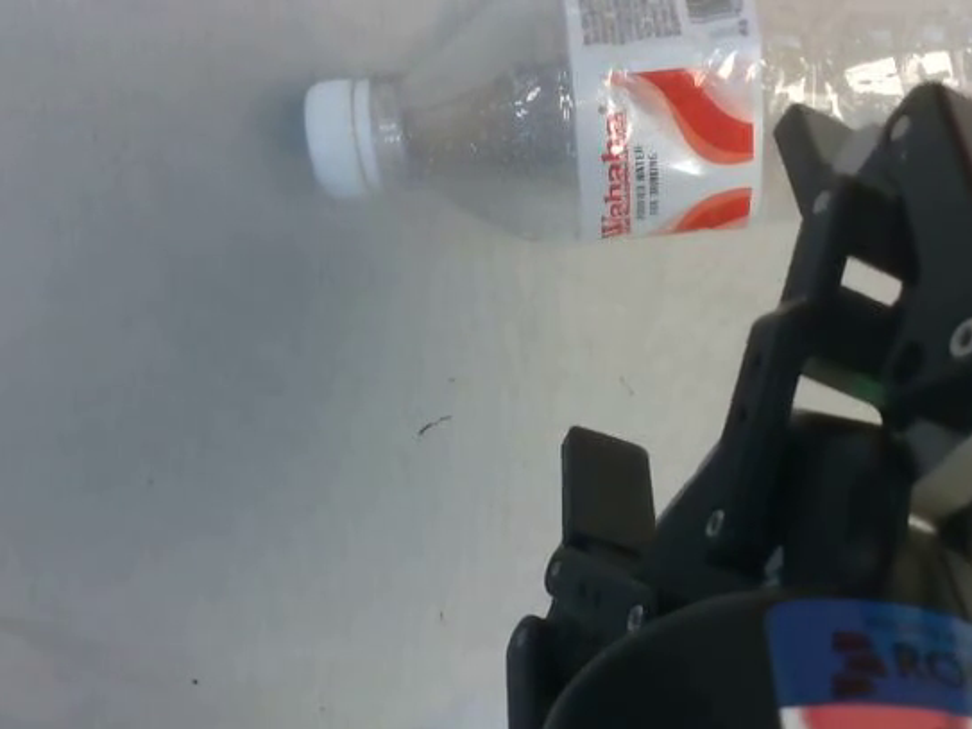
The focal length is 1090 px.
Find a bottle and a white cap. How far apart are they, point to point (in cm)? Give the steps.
Bottle: pixel (566, 117), depth ≈ 28.0 cm
White cap: pixel (341, 129), depth ≈ 29.6 cm
Offset across the image ≈ 6.1 cm
Depth offset = 29.6 - 28.0 = 1.6 cm
Total distance = √(offset across the image² + depth offset²) = √(6.1² + 1.6²) = 6.3 cm
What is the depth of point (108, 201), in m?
0.354
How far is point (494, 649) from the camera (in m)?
0.540
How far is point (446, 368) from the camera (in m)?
0.412
